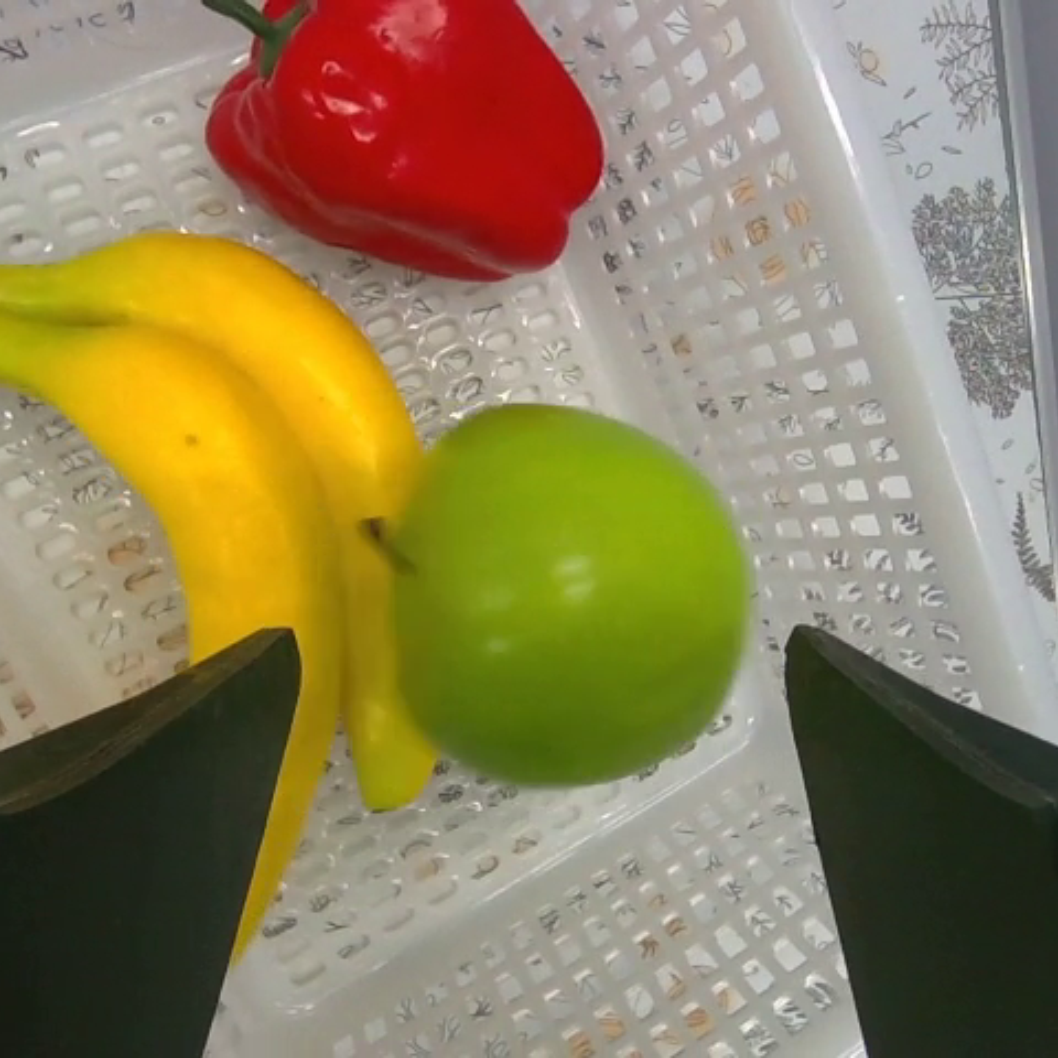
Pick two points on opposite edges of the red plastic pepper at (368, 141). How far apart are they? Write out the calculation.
Physical span ≈ 10.1 cm
Endpoints: (206, 141), (602, 141)
Apparent span = 602 - 206 = 396 px
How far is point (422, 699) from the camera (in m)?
0.20
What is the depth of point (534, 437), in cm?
20.0
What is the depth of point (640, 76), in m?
0.24
